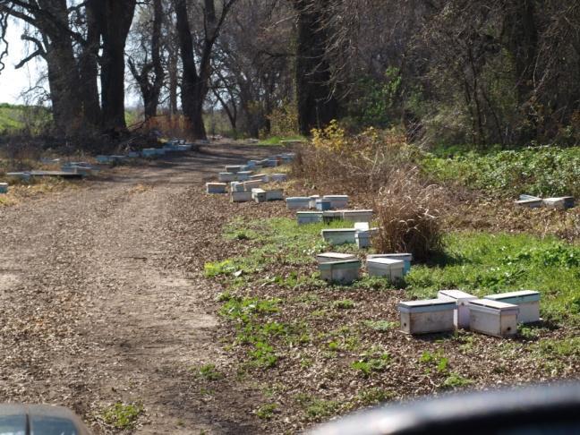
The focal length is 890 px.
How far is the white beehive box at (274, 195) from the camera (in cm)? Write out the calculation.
Opposite edges: (265, 195), (283, 194)
Real size ≈ 36.1 cm
Size in pixels = √((283 − 265)² + (195 − 194)²) = 18 px
Distance from the camera = focal length × real size ÷ size in pixels = 890 × 36.1 ÷ 18 = 1784.9 cm
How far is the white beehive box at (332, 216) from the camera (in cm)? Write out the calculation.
Opposite edges: (322, 217), (342, 215)
Real size ≈ 30.5 cm
Size in pixels = √((342 − 322)² + (217 − 215)²) = 20 px
Distance from the camera = focal length × real size ÷ size in pixels = 890 × 30.5 ÷ 20 = 1357.2 cm
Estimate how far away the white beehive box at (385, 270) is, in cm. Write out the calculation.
Opposite edges: (365, 266), (404, 270)
Real size ≈ 39.8 cm
Size in pixels = √((404 − 365)² + (270 − 266)²) = 39 px
Distance from the camera = focal length × real size ÷ size in pixels = 890 × 39.8 ÷ 39 = 908.3 cm
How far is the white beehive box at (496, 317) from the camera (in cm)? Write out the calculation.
Opposite edges: (469, 317), (517, 317)
Real size ≈ 38.4 cm
Size in pixels = 517 − 469 = 48 px
Distance from the camera = focal length × real size ÷ size in pixels = 890 × 38.4 ÷ 48 = 712.0 cm
